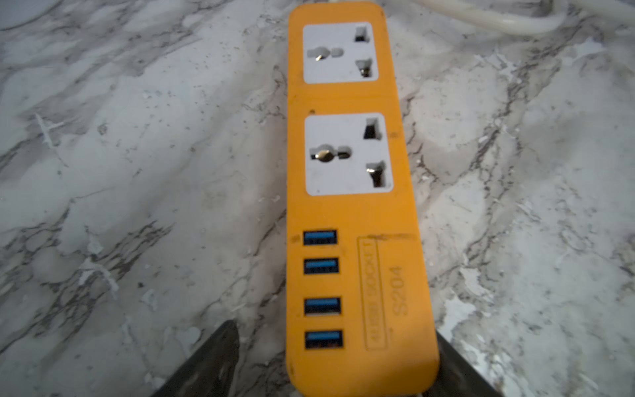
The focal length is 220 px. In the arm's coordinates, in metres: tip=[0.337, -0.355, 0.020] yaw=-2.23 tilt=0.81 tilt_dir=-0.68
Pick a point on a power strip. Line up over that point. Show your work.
Power strip: pixel (360, 321)
Spot straight below the gripper: (320, 328)
Gap right in the image: about 0.012 m
Gap up in the image: about 0.006 m
Image right, in the arm's axes = (cos(yaw), sin(yaw)) = (cos(-2.23), sin(-2.23)) = (-0.612, -0.790)
Image up, in the arm's axes = (-sin(yaw), cos(yaw)) = (0.790, -0.612)
Move = gap right * image right + gap up * image up = 0.012 * (-0.612, -0.790) + 0.006 * (0.790, -0.612) = (-0.003, -0.013) m
Goal = tip + move = (0.337, -0.355) + (-0.003, -0.013) = (0.334, -0.368) m
Distance to move = sqrt((-0.003)^2 + (-0.013)^2) = 0.013 m
Already lined up (within 0.02 m)? 0.013 < 0.02, so yes
